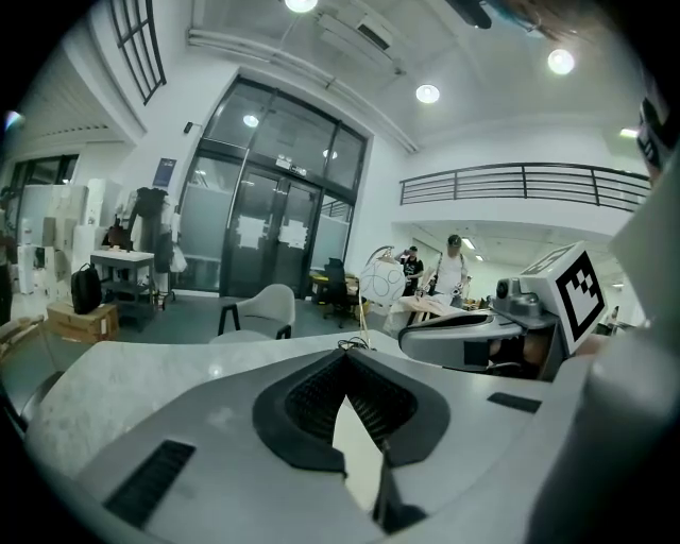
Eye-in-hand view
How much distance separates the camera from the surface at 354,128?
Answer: Around 328 cm
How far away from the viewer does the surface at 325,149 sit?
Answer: Around 313 cm
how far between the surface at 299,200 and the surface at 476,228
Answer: Around 397 cm
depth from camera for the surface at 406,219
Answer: Around 389 cm
